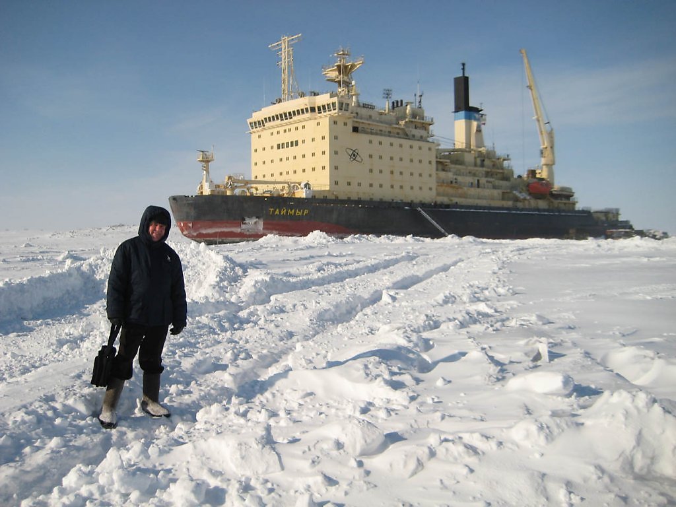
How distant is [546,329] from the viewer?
4836 mm

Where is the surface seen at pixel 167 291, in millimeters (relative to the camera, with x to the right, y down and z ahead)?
(-1132, 252, 3311)

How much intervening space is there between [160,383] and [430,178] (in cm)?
2610

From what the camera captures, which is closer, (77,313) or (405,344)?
(405,344)

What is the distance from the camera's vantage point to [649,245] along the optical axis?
18984 mm

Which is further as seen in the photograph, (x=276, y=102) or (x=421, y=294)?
(x=276, y=102)

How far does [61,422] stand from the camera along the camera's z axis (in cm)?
297

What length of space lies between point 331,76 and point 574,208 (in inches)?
780

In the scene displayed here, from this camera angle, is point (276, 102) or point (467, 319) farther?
point (276, 102)

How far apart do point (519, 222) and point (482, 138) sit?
6935 millimetres

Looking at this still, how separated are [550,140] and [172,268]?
125ft

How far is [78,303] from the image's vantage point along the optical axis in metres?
7.27

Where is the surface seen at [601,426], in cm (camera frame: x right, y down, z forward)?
(119, 78, 226)

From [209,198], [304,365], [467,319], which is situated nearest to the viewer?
[304,365]

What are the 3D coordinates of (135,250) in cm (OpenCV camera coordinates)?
(-130, -2, 321)

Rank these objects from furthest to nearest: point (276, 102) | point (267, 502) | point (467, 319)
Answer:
point (276, 102), point (467, 319), point (267, 502)

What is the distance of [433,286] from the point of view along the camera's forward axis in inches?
335

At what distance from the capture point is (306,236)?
831 inches

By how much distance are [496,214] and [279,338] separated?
87.9 feet

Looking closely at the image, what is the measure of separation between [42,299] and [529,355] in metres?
6.44

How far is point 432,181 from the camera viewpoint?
28531 mm

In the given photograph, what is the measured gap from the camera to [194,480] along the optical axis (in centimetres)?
230

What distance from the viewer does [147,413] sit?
127 inches
